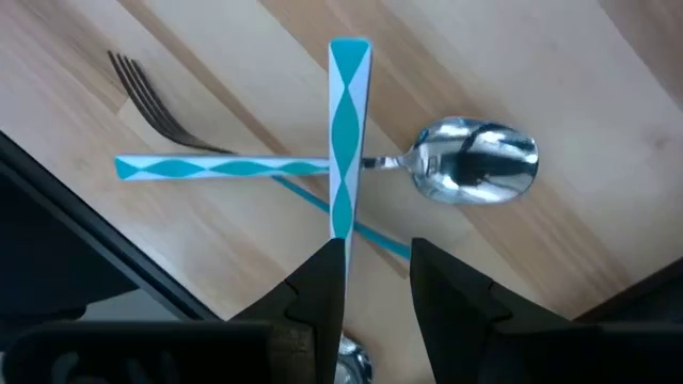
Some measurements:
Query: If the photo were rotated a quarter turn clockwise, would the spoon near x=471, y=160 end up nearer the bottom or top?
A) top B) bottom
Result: B
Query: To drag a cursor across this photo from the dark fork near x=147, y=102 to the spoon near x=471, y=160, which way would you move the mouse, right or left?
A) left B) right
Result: B
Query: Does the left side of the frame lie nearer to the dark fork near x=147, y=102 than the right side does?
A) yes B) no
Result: A
